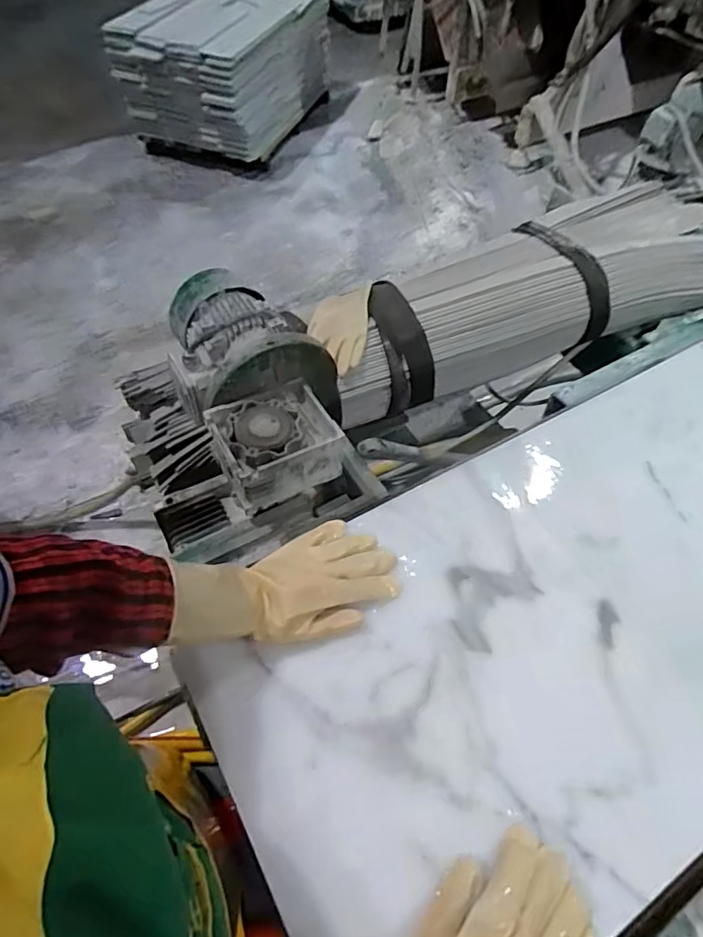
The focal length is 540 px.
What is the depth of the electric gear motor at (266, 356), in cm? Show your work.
Edge pixels: (173, 371), (338, 371)
Real size ≈ 23.4 cm
Size in the image = 338 - 173 = 165 px
Distance = focal length * real size / size in the image = 540 * 23.4 / 165 = 76.6 cm
